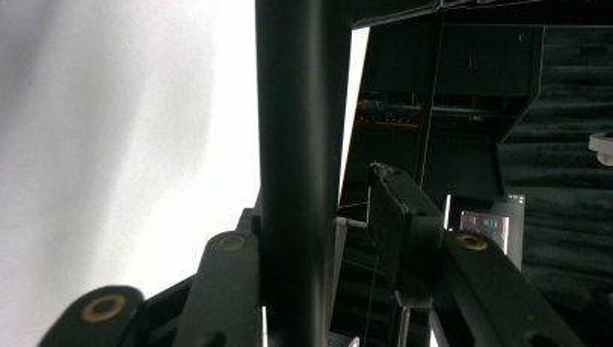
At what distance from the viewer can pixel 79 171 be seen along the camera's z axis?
0.116 metres

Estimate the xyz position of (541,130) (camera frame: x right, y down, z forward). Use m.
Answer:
(1.433, -0.263, 1.987)

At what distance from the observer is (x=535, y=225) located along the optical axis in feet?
6.441

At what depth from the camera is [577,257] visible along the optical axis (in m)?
1.906

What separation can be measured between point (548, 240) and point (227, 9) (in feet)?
7.731

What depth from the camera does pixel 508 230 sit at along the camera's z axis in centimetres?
160.9

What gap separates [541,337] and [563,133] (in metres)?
2.455

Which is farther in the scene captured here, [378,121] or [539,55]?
[378,121]

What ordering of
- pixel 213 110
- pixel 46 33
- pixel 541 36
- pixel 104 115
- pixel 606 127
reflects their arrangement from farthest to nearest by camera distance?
pixel 606 127, pixel 541 36, pixel 213 110, pixel 104 115, pixel 46 33

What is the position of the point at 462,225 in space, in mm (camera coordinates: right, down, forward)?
(790, 263, 1655)

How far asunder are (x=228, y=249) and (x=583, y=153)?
2.499m

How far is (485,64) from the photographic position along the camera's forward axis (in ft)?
4.973

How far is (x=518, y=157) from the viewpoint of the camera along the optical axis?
2.006 metres

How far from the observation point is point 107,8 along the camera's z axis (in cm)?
11.8

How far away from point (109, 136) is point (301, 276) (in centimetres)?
10.1

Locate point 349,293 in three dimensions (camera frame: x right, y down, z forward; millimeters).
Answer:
(233, 649, 1777)

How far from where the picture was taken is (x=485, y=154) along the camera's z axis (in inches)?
72.76

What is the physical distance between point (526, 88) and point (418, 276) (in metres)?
1.751

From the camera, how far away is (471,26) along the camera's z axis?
1522 millimetres

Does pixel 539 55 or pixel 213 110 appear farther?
pixel 539 55

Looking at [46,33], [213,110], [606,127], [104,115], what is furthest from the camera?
[606,127]

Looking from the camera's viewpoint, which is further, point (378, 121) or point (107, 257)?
point (378, 121)

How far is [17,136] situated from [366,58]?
5.489 feet
